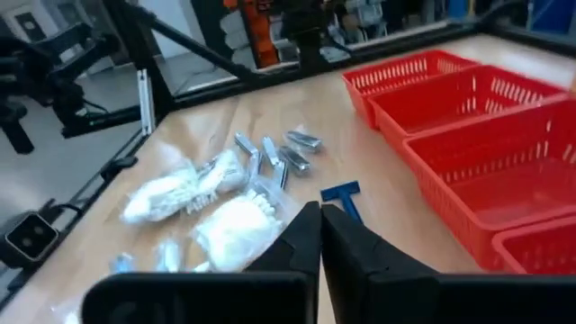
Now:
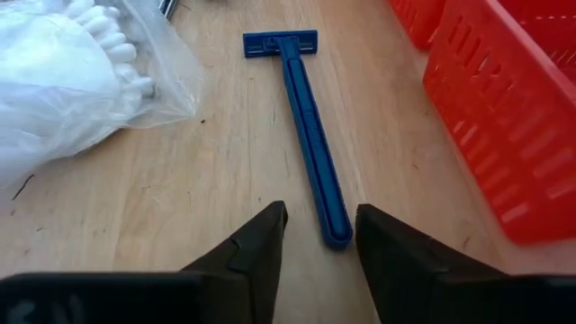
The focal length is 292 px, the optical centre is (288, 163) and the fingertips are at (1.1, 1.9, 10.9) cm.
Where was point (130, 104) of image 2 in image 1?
[275, 233]
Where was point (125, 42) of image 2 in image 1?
[270, 207]
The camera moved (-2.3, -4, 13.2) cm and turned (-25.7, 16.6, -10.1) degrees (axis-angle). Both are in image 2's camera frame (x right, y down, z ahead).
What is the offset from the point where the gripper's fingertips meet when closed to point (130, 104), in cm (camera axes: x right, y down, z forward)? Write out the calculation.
Same point in image 1: (275, 233)
Lens distortion: small
With the camera's turn undone = (275, 233) rotated by (25.7, -16.6, 10.1) degrees = (185, 88)
Disparity in x = 185 - 130 = 55 px
Pixels from centre = 185 - 288 = -103 px
Depth = (focal length · move right - pixels from centre · move ahead) / disparity = (292 · (-2.3) - (-103) · 13.2) / 55 = (-671.6 - (-1359.6)) / 55 = 688 / 55 = 12.5 cm
Right of the camera = (x - centre x) · depth / focal length = (130 - 288) · 12.5 / 292 = -6.8 cm
Down from the camera = (y - centre y) · depth / focal length = (104 - 163) · 12.5 / 292 = -2.5 cm
From the fingertips = (right, down, depth) - fingertips = (-6.8, -2.5, 12.5) - (1.1, 1.9, 10.9) = (-7.9, -4.4, 1.6) cm
Would the fingertips close on that exact spot? no
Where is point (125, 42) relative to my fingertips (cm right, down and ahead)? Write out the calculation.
Same point in image 1: (270, 207)
Lens distortion: too large to triangulate
Depth ≈ 12.7 cm
Right of the camera = (x - centre x) · depth / focal length = (125 - 288) · 12.7 / 292 = -7.1 cm
Down from the camera = (y - centre y) · depth / focal length = (42 - 163) · 12.7 / 292 = -5.3 cm
From the fingertips = (right, down, depth) - fingertips = (-7.1, -5.3, 12.7) - (1.1, 1.9, 10.9) = (-8.2, -7.2, 1.8) cm
Would the fingertips close on that exact spot? no
